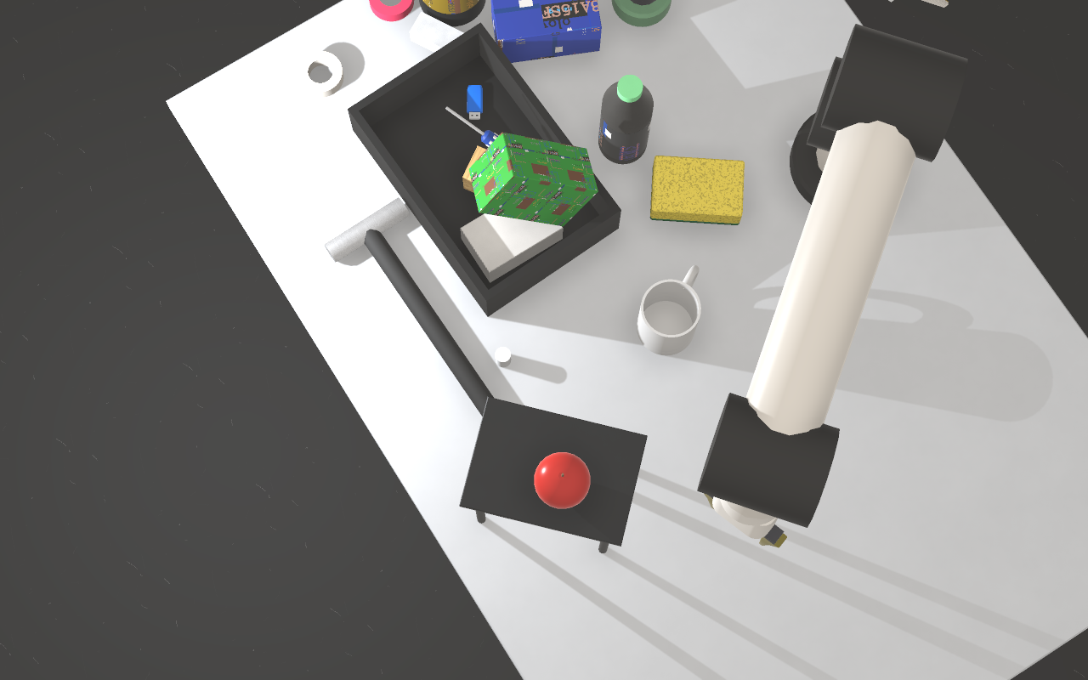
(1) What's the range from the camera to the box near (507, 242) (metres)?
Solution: 2.34 m
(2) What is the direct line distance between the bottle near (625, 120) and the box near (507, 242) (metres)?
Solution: 0.21 m
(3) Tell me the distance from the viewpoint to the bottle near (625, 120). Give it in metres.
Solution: 2.29 m
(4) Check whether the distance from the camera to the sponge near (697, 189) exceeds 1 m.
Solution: Yes
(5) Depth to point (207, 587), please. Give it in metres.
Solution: 3.07 m
